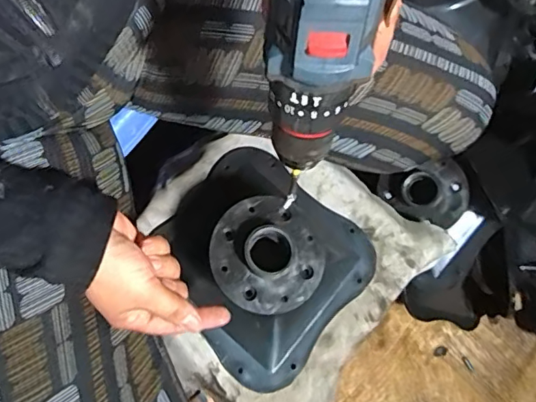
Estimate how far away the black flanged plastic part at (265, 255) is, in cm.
45.9
